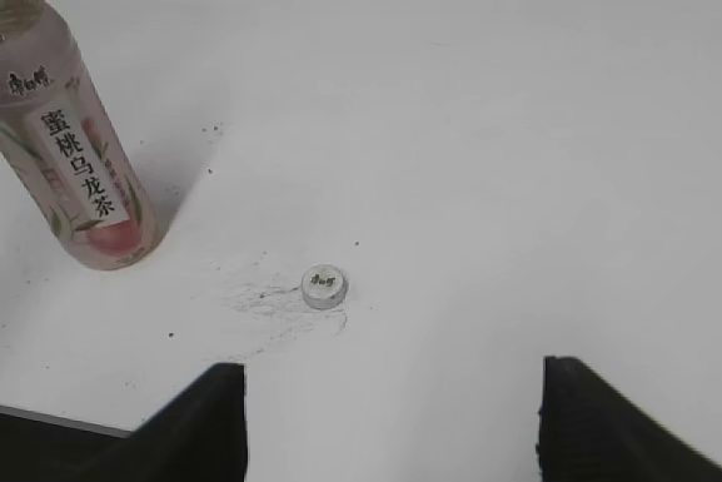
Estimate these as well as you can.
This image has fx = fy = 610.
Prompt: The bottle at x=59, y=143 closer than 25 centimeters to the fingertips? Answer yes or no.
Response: No.

